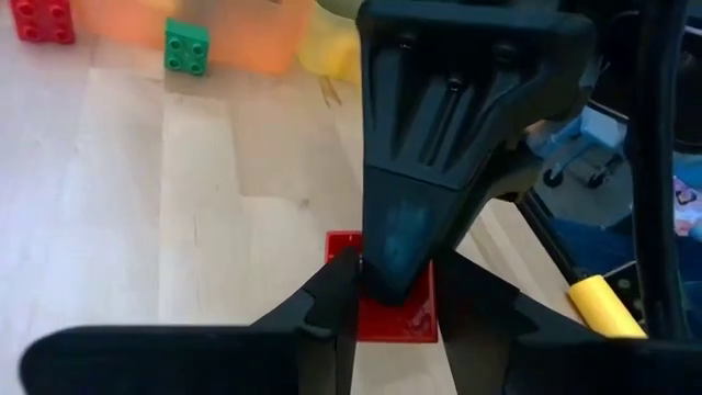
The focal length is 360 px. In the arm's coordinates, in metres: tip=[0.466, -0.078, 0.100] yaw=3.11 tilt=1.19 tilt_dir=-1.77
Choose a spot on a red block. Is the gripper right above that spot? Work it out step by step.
Red block: pixel (383, 309)
Spot straight below the gripper: (386, 263)
Error right in the picture ≈ -0.003 m
Error up in the picture ≈ -0.017 m
Picture right, in the arm's axes = (cos(yaw), sin(yaw)) = (cos(3.11), sin(3.11)) = (-1.000, 0.032)
Picture up, in the arm's axes = (-sin(yaw), cos(yaw)) = (-0.032, -1.000)
Move = error right × picture right + error up × picture up = -0.003 × (-1.000, 0.032) + (-0.017) × (-0.032, -1.000) = (0.004, 0.017) m
Target = tip + move = (0.466, -0.078) + (0.004, 0.017) = (0.470, -0.061) m
Distance to move = √(0.004² + 0.017²) = 0.017 m
Lined up (within 0.02 m)? 0.017 < 0.02, so yes
